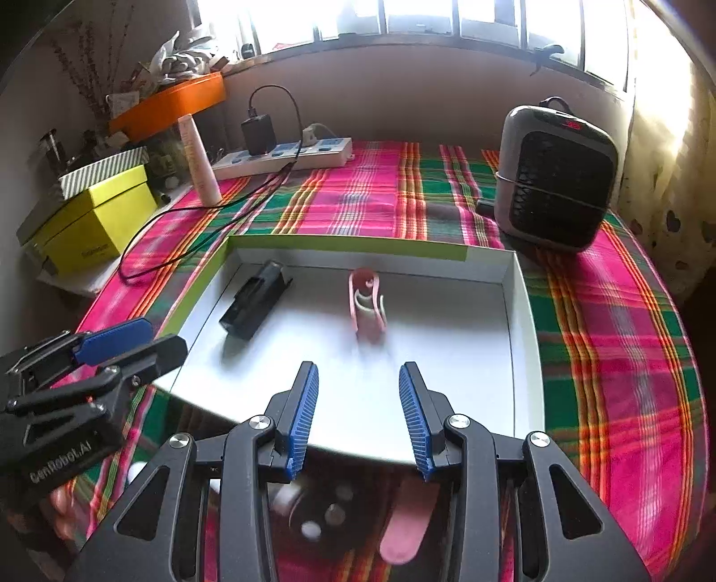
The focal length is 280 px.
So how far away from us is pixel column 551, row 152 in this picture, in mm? ~158 millimeters
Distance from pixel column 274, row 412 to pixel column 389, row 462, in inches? ~2 inches
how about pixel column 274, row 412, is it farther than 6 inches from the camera no
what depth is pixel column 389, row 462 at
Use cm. ~11 centimeters
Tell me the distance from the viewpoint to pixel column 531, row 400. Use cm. ~12 centimeters
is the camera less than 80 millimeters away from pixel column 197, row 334 no
